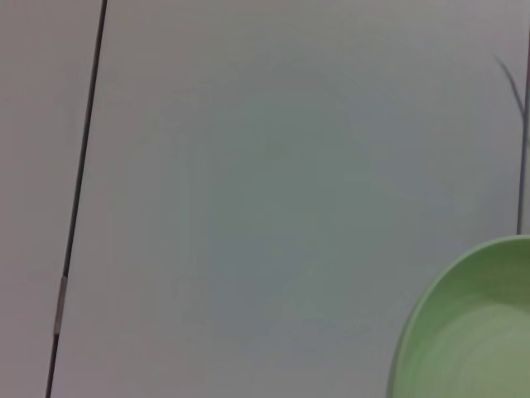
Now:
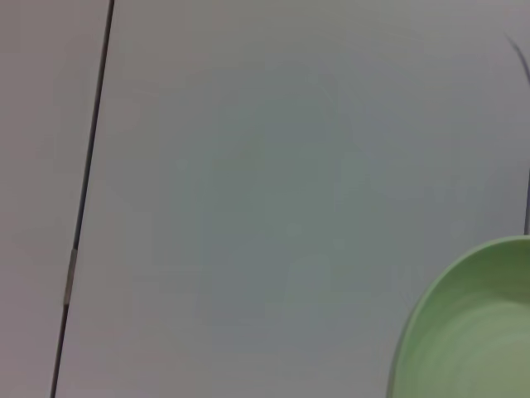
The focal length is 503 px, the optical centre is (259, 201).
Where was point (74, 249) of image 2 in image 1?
[64, 276]
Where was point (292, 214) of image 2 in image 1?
[287, 235]
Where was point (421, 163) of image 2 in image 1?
[414, 182]
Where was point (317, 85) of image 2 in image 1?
[310, 106]
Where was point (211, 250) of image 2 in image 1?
[206, 274]
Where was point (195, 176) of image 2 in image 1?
[188, 198]
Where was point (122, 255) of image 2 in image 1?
[114, 281]
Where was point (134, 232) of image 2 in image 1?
[126, 257]
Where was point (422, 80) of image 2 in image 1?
[413, 100]
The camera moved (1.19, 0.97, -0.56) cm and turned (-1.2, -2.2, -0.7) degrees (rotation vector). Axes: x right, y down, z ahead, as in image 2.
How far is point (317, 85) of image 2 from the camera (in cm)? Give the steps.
Same point in image 1: (310, 106)
Lens distortion: small
With the camera's turn undone = (310, 106) rotated by (1.2, 2.2, 0.7) degrees = (331, 95)
Disparity in x = 331 - 317 = 14 px
Pixels from centre = 331 - 259 = 72 px
Depth = (focal length * move right - pixels from centre * move ahead) / disparity = (503 * 1.19 - 72 * (-0.56)) / 14 = (598.57 - (-40.32)) / 14 = 638.89 / 14 = 45.6 cm
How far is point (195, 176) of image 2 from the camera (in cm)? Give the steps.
Same point in image 1: (188, 198)
Lens distortion: small
With the camera's turn undone = (188, 198) rotated by (1.2, 2.2, 0.7) degrees = (208, 187)
Disparity in x = 208 - 195 = 13 px
Pixels from centre = 208 - 259 = -51 px
Depth = (focal length * move right - pixels from centre * move ahead) / disparity = (503 * 1.19 - (-51) * (-0.56)) / 13 = (598.57 - 28.56) / 13 = 570.01 / 13 = 43.8 cm
